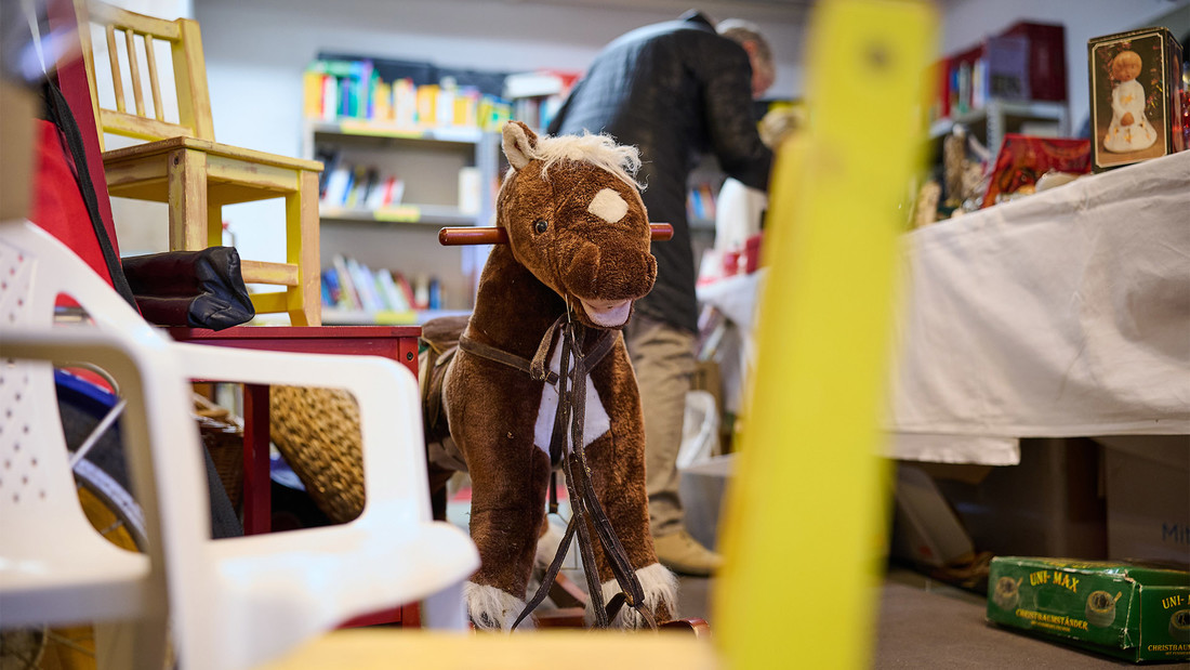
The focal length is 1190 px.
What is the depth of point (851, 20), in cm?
89.3
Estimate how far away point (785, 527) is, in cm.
89.5
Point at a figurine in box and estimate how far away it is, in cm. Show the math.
Pixel: (1128, 107)
Edges: (1126, 50), (1129, 150)
Size in pixels = sqrt((1129 - 1126)^2 + (150 - 50)^2) = 100 px
Actual size: about 16.6 cm
Depth = focal length * actual size / size in pixels = 1190 * 16.6 / 100 = 197.5 cm
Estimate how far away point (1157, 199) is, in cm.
184.0
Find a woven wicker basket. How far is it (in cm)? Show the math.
Pixel: (321, 445)
Edges: (295, 386), (354, 517)
Size in pixels = sqrt((354 - 295)^2 + (517 - 386)^2) = 144 px
Actual size: about 23.4 cm
Depth = focal length * actual size / size in pixels = 1190 * 23.4 / 144 = 193.4 cm
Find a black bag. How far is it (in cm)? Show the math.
Pixel: (190, 288)
Edges: (123, 274), (251, 300)
Size in pixels = sqrt((251 - 123)^2 + (300 - 274)^2) = 131 px
Actual size: about 17.0 cm
Depth = focal length * actual size / size in pixels = 1190 * 17.0 / 131 = 154.4 cm
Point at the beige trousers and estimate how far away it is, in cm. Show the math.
Pixel: (662, 411)
Edges: (659, 322), (666, 534)
Size in pixels = sqrt((666 - 659)^2 + (534 - 322)^2) = 212 px
Actual size: about 44.3 cm
Depth = focal length * actual size / size in pixels = 1190 * 44.3 / 212 = 248.7 cm
